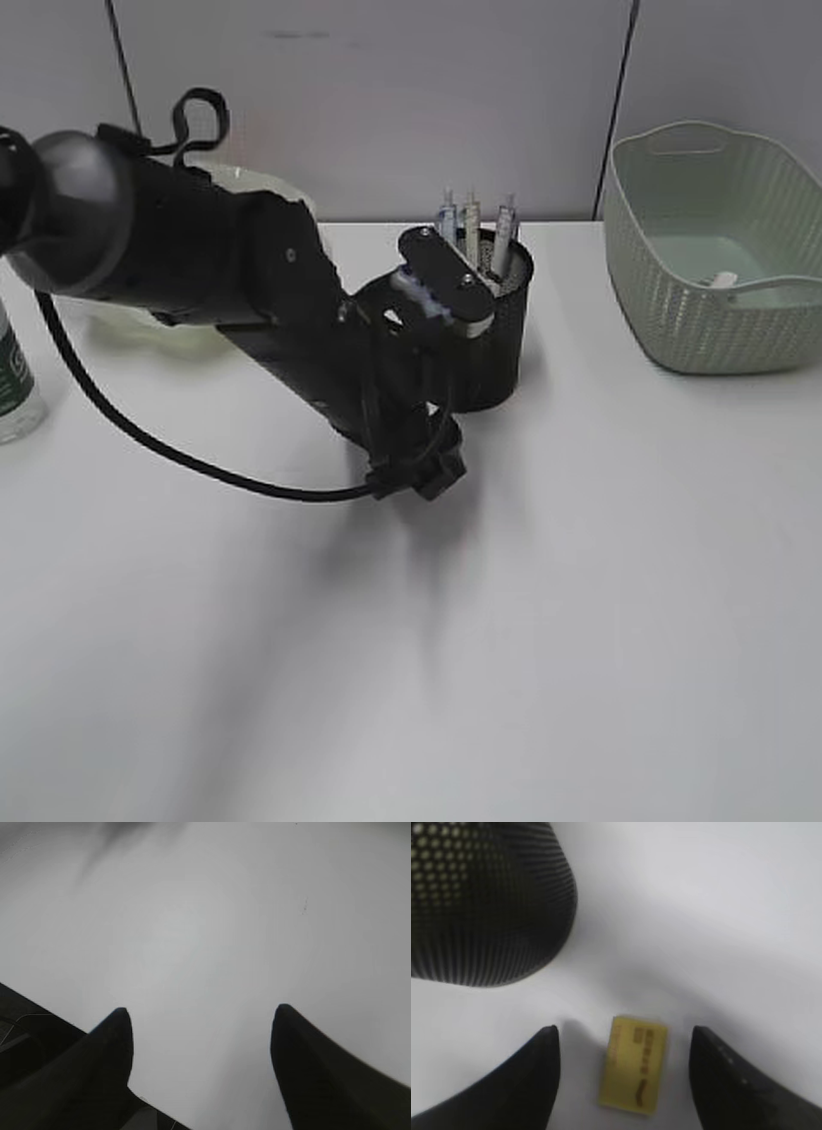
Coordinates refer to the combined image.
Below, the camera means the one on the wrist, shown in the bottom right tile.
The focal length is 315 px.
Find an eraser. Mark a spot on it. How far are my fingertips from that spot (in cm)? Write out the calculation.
Where the fingertips would meet: pixel (622, 1048), depth ≈ 12.0 cm
Eraser: pixel (634, 1065), depth ≈ 11.8 cm
Forward = object depth - fingertip depth = 11.8 - 12.0 = -0.2 cm
Right of the fingertips ≈ 0.4 cm
Down from the fingertips ≈ 0.6 cm
Total distance = √(forward² + right² + down²) = √((-0.2)² + 0.4² + 0.6²) = 0.7 cm
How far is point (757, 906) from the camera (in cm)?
13.6
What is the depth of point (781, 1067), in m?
0.125
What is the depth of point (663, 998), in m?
0.132
